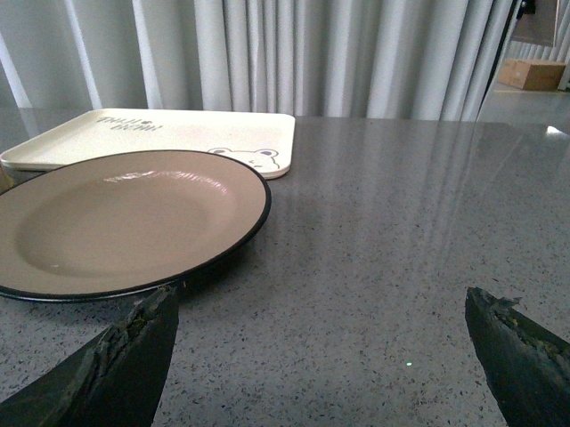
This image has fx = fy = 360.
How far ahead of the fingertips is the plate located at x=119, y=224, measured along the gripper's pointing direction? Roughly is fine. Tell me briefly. About 196mm, forward only.
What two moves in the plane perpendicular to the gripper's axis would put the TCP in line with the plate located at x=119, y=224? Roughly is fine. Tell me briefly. Shift 158mm left and 95mm down.
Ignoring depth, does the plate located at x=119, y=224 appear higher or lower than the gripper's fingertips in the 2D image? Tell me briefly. The plate located at x=119, y=224 is higher in the 2D image.
